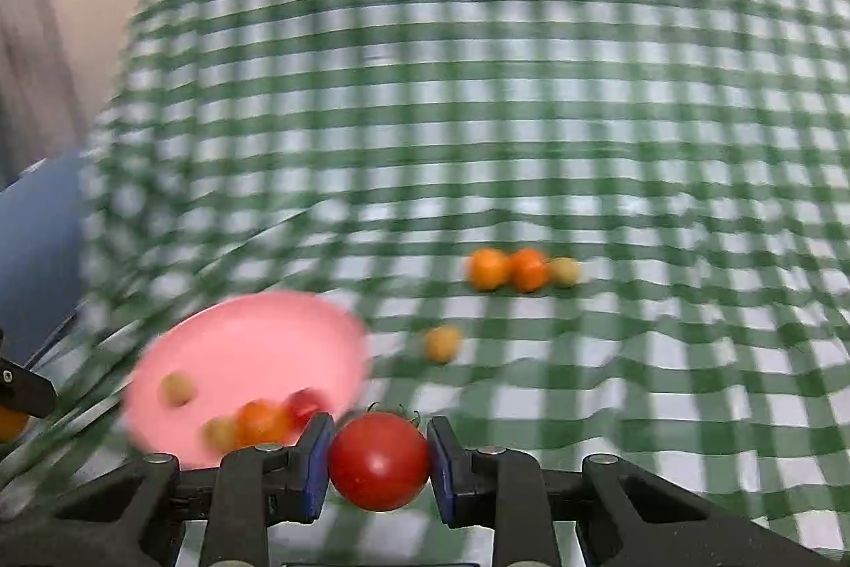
With x increasing rightward, is the step dx from the image centre to the slack green-checked cloth at column 670, row 88 positive?
A) no
B) yes
B)
Would the plate at column 268, row 345 survive a crop that discards the right half of the image?
A) yes
B) no
A)
Which way, right or left, is the correct direction to pan the camera to centre the plate at column 268, row 345?
A) right
B) left
B)
